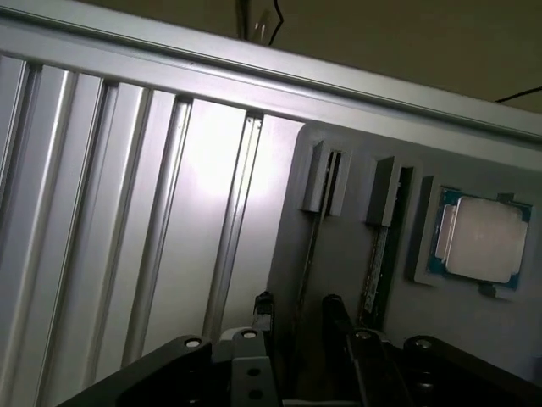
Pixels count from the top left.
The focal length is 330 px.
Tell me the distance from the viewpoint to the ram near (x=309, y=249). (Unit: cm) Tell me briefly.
About 17.1 centimetres from the camera.
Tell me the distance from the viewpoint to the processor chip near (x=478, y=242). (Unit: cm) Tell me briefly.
About 17.3 centimetres from the camera.
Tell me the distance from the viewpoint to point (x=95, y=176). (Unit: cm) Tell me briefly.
About 17.9 centimetres from the camera.
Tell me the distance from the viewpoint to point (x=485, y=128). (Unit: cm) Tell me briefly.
About 19.7 centimetres from the camera.
